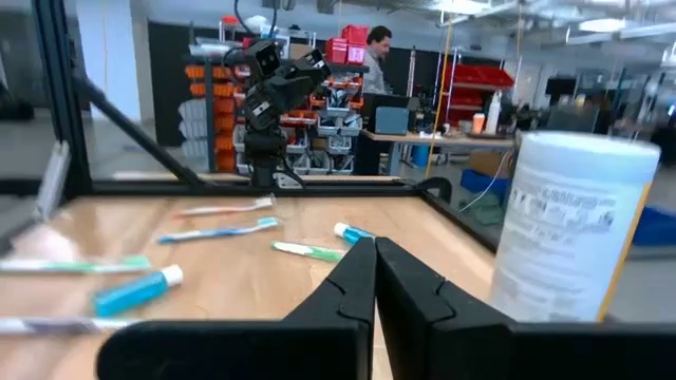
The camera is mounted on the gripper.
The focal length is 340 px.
Which one is closer up, the surface at [561, 84] or the surface at [45, 342]? surface at [45, 342]
I'd like the distance from the camera to the surface at [208, 65]. Give it in meters. Round it. Leave out the unit. 2.5
Camera-to-surface at [160, 126] range in meters? Round it. Leave out the unit. 4.3
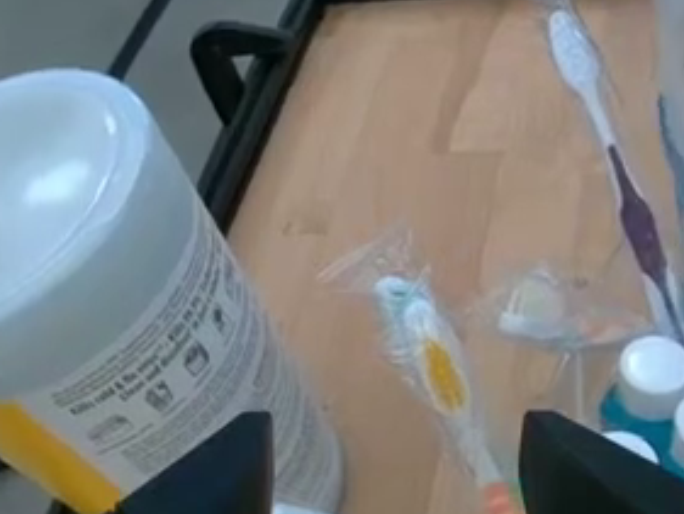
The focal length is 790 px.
Which one is closer up, the surface at [122, 308] or the surface at [590, 174]? surface at [122, 308]
I'd like the distance from the camera to the surface at [600, 113]. Give it in meters. Round it. Leave out the unit. 0.3
Camera-to-surface at [519, 388] range in meters? Round it. Leave out the unit. 0.4
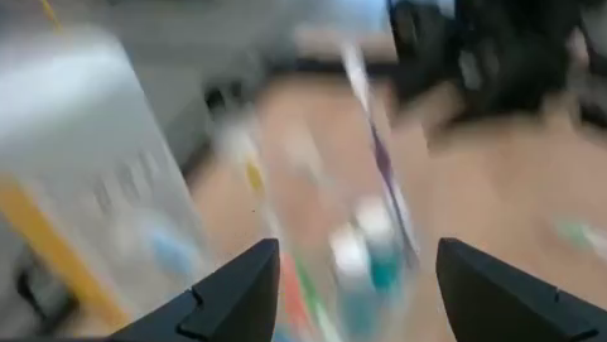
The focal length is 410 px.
Which one is closer up, the surface at [449, 43] or the surface at [376, 269]? surface at [449, 43]
I'd like the distance from the camera to the surface at [328, 249]. Give it in meters. Round it. Leave out the unit. 0.4
Camera-to-surface at [352, 220] range in meters? Round it. Leave out the unit. 0.4
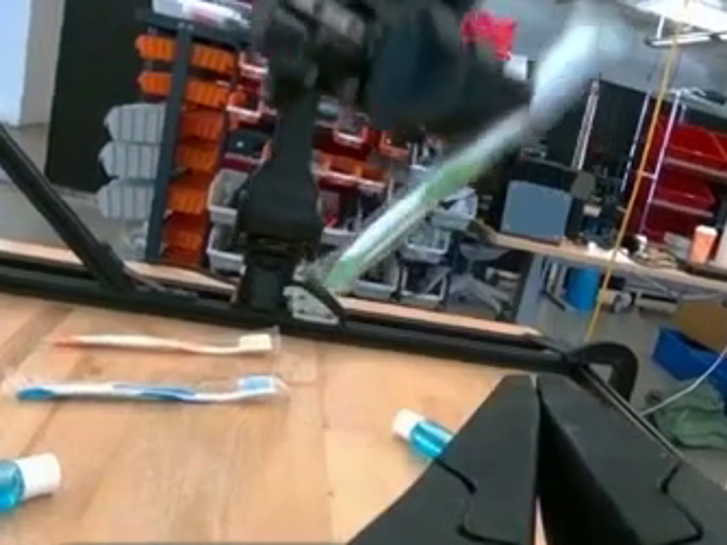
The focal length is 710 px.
Which one is closer up, the surface at [560, 530] or the surface at [372, 103]? surface at [560, 530]
I'd like the distance from the camera to the surface at [543, 207]. Give it in meters. Round it. Leave out the unit. 2.4
Camera-to-surface at [265, 517] range in meters? Round it. Leave out the unit. 0.4
